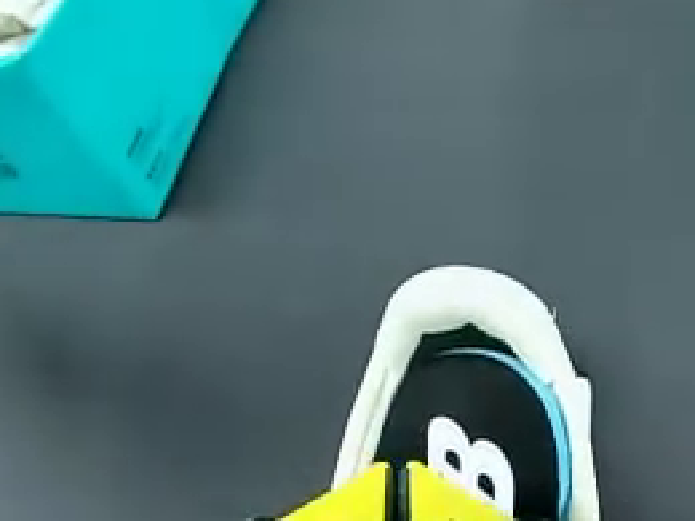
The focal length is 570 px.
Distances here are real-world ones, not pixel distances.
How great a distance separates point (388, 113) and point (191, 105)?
125 millimetres

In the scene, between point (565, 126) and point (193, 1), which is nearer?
point (565, 126)

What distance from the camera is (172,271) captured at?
304 mm

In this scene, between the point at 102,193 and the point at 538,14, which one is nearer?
the point at 102,193

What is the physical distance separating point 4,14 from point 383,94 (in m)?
0.339

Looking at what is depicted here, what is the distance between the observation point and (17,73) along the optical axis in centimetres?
21.0

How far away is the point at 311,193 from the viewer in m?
0.304

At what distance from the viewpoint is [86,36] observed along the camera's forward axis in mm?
236

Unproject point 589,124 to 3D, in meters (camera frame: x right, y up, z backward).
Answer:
(0.132, 0.076, -0.283)

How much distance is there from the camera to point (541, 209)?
267mm

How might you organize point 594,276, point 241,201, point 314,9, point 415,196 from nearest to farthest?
point 594,276, point 415,196, point 241,201, point 314,9

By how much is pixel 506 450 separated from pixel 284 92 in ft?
0.895

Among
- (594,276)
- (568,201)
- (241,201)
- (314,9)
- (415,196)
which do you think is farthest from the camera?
(314,9)

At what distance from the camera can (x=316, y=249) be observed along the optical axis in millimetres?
287

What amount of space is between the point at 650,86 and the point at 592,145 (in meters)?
0.063

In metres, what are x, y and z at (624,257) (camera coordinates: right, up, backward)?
(0.132, 0.001, -0.245)

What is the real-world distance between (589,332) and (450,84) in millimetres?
167

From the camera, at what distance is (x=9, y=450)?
278 millimetres

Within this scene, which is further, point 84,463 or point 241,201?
point 241,201

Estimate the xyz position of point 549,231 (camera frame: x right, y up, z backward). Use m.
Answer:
(0.098, 0.014, -0.261)

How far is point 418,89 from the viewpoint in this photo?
0.321 metres

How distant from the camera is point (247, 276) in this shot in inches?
11.41

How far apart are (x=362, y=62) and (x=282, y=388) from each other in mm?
207
